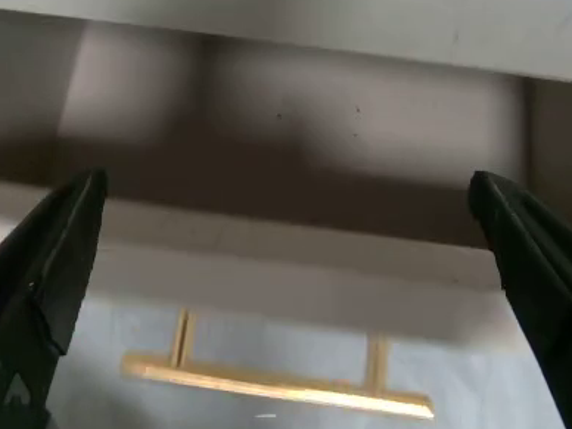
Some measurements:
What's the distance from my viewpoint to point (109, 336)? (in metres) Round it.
It's roughly 0.65 metres from the lens.

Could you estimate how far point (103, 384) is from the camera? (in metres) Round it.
The depth is 0.63 metres.

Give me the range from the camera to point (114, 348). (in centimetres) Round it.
About 64 centimetres from the camera.

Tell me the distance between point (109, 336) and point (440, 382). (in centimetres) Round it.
Best guess: 44 centimetres.

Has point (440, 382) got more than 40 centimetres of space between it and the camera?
Yes.

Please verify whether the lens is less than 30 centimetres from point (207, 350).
No.

